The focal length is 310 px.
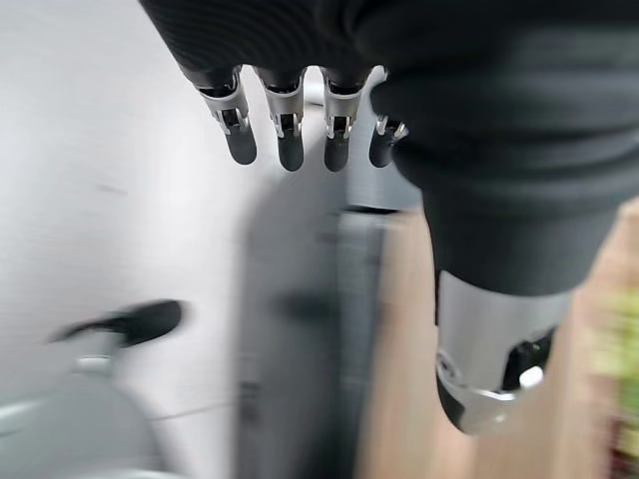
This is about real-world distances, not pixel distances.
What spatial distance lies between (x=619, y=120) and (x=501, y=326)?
0.043 meters

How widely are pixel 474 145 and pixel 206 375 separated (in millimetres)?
651

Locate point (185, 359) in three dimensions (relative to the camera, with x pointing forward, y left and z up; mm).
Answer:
(586, 264, -191)

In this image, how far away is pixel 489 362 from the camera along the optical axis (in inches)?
3.01

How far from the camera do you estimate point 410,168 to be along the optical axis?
0.065 m

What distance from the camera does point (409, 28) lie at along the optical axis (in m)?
0.048

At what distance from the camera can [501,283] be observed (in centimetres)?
6.3

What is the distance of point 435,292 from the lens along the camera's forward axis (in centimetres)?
8.1

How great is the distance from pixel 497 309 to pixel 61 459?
227mm

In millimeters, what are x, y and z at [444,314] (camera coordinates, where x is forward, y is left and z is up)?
(78, -30, -14)

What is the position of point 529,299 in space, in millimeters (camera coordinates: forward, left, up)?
(64, -41, -9)

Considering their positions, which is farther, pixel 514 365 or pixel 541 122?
pixel 514 365

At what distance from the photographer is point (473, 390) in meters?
0.083

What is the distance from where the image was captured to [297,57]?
0.245ft

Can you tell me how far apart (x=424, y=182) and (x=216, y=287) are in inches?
23.72

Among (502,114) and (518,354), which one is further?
(518,354)

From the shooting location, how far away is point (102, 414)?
0.199 metres

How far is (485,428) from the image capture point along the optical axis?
0.092 m

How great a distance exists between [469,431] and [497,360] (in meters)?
0.035

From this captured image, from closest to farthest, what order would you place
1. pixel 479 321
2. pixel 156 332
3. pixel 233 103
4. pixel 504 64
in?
1. pixel 504 64
2. pixel 479 321
3. pixel 233 103
4. pixel 156 332

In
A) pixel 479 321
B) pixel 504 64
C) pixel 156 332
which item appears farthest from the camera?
pixel 156 332

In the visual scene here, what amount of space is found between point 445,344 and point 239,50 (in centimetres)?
9.0
